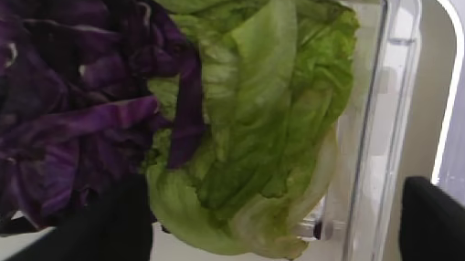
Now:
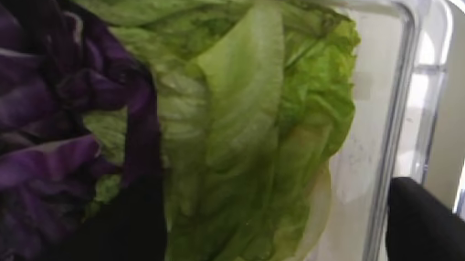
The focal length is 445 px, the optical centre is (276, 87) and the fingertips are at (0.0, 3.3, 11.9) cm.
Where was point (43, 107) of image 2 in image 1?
[118, 73]
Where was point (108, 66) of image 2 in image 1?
[167, 44]
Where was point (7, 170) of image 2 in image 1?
[90, 119]
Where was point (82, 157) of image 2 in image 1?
[145, 112]
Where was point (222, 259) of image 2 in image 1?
[245, 192]
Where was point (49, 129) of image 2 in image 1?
[122, 90]
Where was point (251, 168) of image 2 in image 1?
[269, 121]
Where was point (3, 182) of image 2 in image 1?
[86, 128]
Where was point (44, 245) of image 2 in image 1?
[111, 182]
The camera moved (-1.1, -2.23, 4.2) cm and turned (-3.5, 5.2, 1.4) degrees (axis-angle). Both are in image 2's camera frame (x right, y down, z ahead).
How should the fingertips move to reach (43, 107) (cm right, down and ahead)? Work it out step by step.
In image 1: (118, 73)
Lens distortion: small
Without the rotation = (118, 73) rotated by (3.5, -5.2, -1.4) degrees = (70, 49)
Shift in y = 49 − 107 = -58 px
Pixels from centre = 49 − 87 = -38 px
Depth = (focal length × move down − pixels from centre × move ahead) ÷ shift = (445 × (-2.23) − (-38) × 4.2) ÷ (-58) = (-992.35 − (-159.6)) ÷ (-58) = -832.75 ÷ (-58) = 14.4 cm
Right of the camera = (x − centre x) × depth ÷ focal length = (43 − 276) × 14.4 ÷ 445 = -7.5 cm
Down from the camera = (y − centre y) × depth ÷ focal length = (107 − 87) × 14.4 ÷ 445 = 0.6 cm
From the fingertips = (right, down, depth) − fingertips = (-7.5, 0.6, 14.4) − (0.0, 3.3, 11.9) = (-7.5, -2.7, 2.5) cm
Between the fingers? no
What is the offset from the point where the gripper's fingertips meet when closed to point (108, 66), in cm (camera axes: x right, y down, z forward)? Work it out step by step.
In image 1: (167, 44)
Lens distortion: small
Without the rotation = (167, 44) rotated by (3.5, -5.2, -1.4) degrees = (121, 18)
Shift in y = 18 − 66 = -48 px
Pixels from centre = 18 − 87 = -69 px
Depth = (focal length × move down − pixels from centre × move ahead) ÷ shift = (445 × (-2.23) − (-69) × 4.2) ÷ (-48) = (-992.35 − (-289.8)) ÷ (-48) = -702.55 ÷ (-48) = 14.6 cm
Right of the camera = (x − centre x) × depth ÷ focal length = (108 − 276) × 14.6 ÷ 445 = -5.5 cm
Down from the camera = (y − centre y) × depth ÷ focal length = (66 − 87) × 14.6 ÷ 445 = -0.7 cm
From the fingertips = (right, down, depth) − fingertips = (-5.5, -0.7, 14.6) − (0.0, 3.3, 11.9) = (-5.5, -4.0, 2.7) cm
Between the fingers? no
